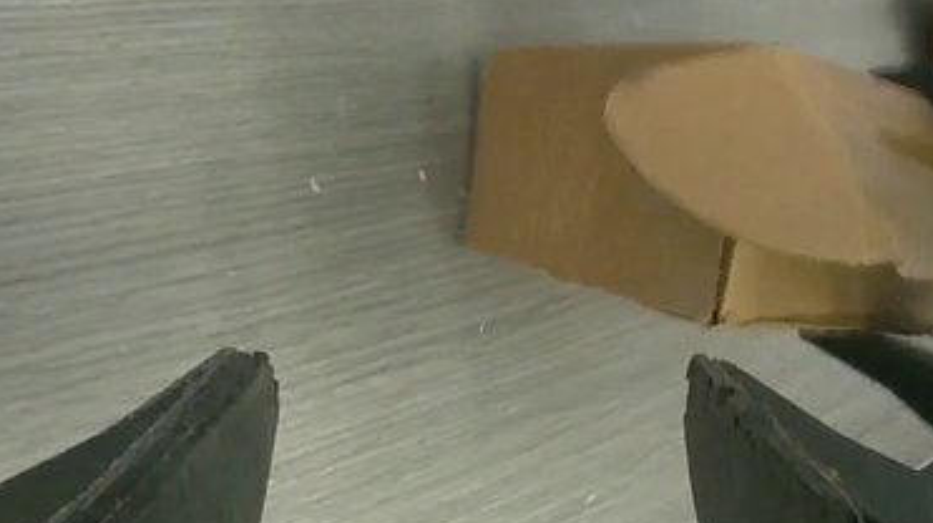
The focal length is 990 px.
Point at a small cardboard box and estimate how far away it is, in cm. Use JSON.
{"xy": [562, 204], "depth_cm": 25.4}
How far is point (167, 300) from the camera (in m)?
0.239
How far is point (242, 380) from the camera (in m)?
0.134
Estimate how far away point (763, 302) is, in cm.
22.1
